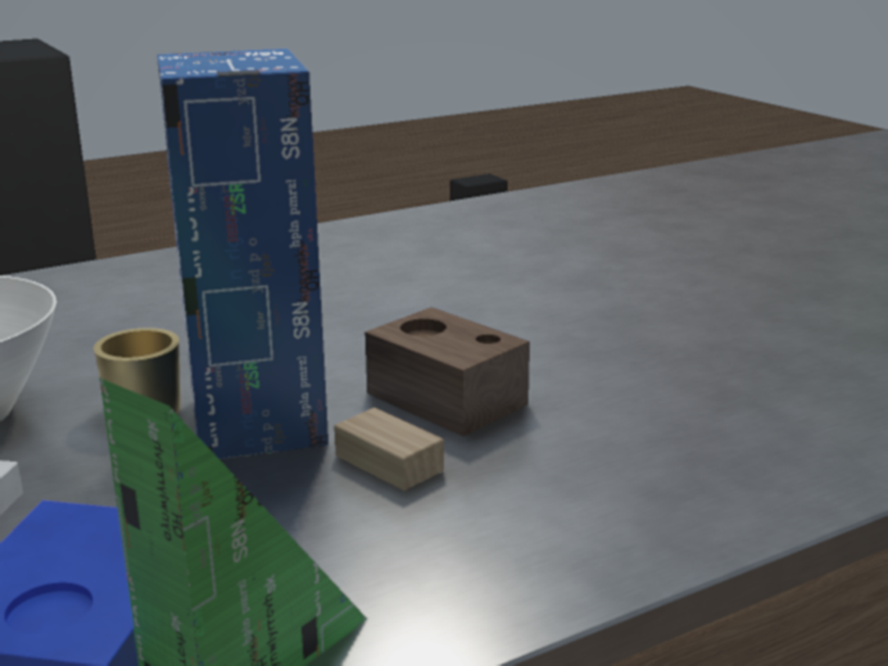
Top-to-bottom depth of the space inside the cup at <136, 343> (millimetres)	50
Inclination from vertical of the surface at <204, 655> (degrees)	1
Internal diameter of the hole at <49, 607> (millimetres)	43
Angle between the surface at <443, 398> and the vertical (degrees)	0
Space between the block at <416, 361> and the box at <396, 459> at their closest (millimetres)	44
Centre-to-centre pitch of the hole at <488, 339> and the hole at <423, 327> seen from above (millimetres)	53
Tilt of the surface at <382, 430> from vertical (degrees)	90
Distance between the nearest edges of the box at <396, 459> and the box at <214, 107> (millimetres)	15
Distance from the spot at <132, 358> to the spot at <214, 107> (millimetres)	206
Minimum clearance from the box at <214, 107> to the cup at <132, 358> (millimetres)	5
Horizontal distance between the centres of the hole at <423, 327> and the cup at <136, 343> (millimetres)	208
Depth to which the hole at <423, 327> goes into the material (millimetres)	10
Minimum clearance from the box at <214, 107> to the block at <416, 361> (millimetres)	41
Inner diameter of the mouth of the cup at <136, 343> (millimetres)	50
